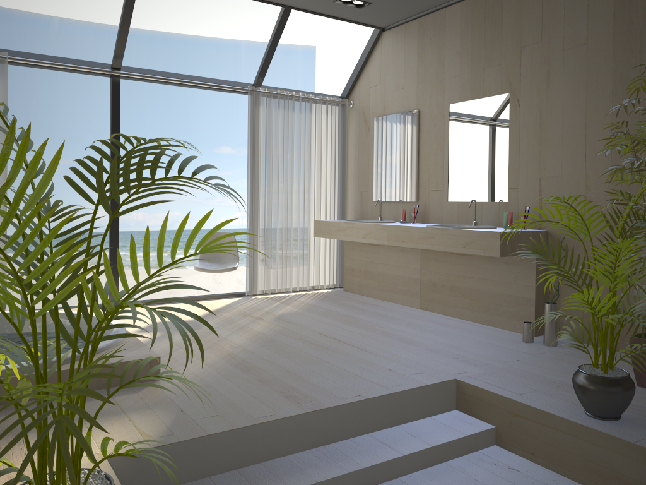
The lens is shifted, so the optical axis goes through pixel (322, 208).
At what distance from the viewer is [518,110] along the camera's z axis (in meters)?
4.35

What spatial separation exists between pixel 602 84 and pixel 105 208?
3503mm

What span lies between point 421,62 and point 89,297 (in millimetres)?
4468

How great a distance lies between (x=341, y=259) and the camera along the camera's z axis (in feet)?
20.2

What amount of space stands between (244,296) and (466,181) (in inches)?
96.8

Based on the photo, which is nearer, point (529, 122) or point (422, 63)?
point (529, 122)

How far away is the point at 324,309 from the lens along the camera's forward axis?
5.01 metres

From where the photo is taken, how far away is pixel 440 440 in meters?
2.67

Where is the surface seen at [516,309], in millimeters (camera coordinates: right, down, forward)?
(1454, 753, 4200)

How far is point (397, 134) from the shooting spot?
217 inches

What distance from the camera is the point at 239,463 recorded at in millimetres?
2361

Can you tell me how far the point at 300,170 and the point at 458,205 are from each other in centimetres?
178

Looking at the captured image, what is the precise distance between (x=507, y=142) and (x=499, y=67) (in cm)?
62

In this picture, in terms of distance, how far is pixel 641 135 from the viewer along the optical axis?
303cm

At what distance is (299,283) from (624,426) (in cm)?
379

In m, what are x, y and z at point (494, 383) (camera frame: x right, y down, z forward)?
(0.93, 0.94, 3.01)

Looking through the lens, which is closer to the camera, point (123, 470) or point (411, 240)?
point (123, 470)

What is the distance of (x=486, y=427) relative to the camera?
9.30 ft

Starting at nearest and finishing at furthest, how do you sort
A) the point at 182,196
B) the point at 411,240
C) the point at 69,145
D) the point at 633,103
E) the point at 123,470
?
the point at 123,470
the point at 633,103
the point at 411,240
the point at 69,145
the point at 182,196

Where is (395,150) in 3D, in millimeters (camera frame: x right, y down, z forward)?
(722, -577, 5532)

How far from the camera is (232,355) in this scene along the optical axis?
348 cm

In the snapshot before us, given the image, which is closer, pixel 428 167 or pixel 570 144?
pixel 570 144

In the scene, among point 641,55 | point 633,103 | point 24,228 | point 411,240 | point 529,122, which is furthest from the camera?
point 411,240
